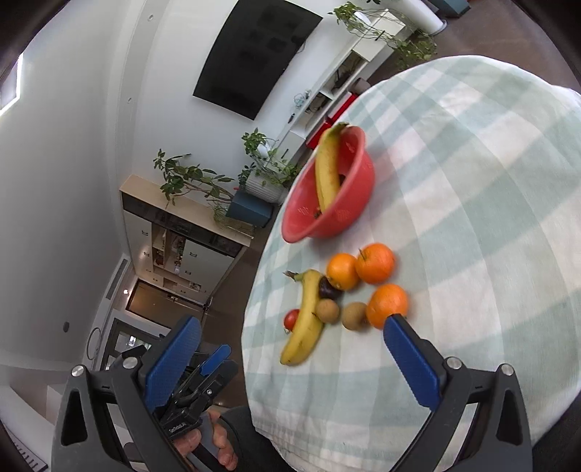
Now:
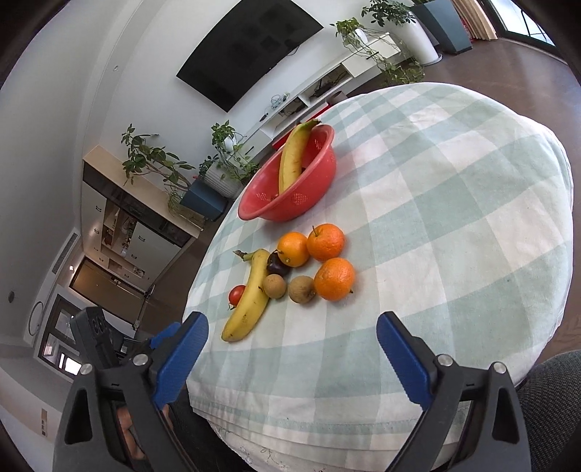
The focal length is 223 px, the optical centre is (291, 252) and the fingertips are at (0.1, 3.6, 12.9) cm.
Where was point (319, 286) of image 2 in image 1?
[370, 316]
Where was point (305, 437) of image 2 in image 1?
[358, 462]
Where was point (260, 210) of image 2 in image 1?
[304, 232]
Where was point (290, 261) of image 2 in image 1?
[341, 286]
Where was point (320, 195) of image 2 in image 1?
[363, 206]
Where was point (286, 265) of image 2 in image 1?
[338, 289]
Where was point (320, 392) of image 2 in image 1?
[374, 420]
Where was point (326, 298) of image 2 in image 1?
[379, 328]
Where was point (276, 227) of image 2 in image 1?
[323, 243]
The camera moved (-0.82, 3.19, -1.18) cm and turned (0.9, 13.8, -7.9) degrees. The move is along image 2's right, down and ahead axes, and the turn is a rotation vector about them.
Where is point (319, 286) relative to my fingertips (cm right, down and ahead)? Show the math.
Same point in image 1: (370, 316)
Lens distortion: too large to triangulate
Depth ≈ 18.6 cm
Right of the camera = (x - centre x) × depth / focal length = (319 - 291) × 18.6 / 223 = 2.3 cm
Down from the camera = (y - centre y) × depth / focal length = (286 - 252) × 18.6 / 223 = 2.8 cm
From the fingertips = (right, down, depth) - fingertips = (2.3, 2.8, 18.6) - (0.1, 3.6, 12.9) = (2.2, -0.8, 5.7) cm
Between the fingers? no
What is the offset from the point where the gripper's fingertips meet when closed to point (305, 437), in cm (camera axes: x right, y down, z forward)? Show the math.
Same point in image 1: (358, 462)
Lens distortion: too large to triangulate
Depth ≈ 12.9 cm
Right of the camera ≈ 1.1 cm
Down from the camera ≈ 14.5 cm
From the fingertips = (right, down, depth) - fingertips = (1.1, 14.5, 12.9) - (0.1, 3.6, 12.9) = (1.0, 10.9, 0.0) cm
Between the fingers? no
